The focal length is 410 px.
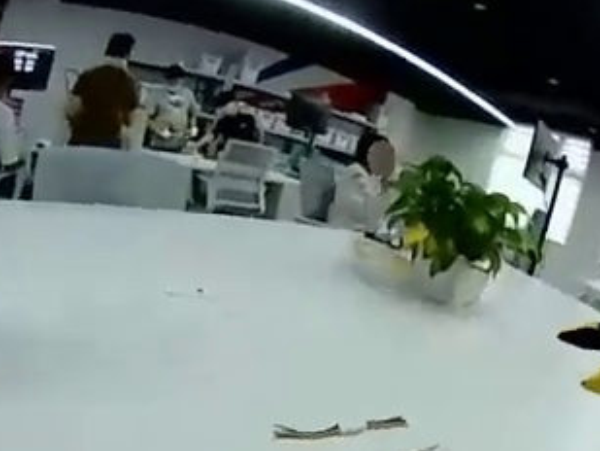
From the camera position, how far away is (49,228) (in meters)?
0.767

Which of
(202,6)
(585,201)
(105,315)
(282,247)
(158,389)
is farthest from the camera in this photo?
(202,6)

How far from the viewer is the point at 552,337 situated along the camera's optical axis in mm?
871

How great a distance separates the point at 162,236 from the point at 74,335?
0.501m

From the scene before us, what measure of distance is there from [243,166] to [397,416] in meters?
2.878

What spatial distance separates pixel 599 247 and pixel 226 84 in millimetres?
5166

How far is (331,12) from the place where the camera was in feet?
12.765

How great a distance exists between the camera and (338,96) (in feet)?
19.115

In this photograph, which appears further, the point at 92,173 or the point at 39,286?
the point at 92,173

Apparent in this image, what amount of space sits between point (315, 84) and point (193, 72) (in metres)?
1.740

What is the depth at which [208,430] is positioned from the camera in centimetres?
32.4

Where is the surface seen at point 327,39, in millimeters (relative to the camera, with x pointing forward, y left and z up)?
(5191, -350, 2545)

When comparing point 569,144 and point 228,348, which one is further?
point 569,144

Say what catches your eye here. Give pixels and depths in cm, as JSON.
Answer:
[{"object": "potted plant", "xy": [451, 222], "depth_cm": 86.0}]

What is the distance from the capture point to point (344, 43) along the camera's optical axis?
5.206 m

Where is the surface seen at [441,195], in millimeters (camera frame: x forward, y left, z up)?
(876, -313, 73)

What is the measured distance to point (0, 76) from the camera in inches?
91.46

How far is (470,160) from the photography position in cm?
538.6
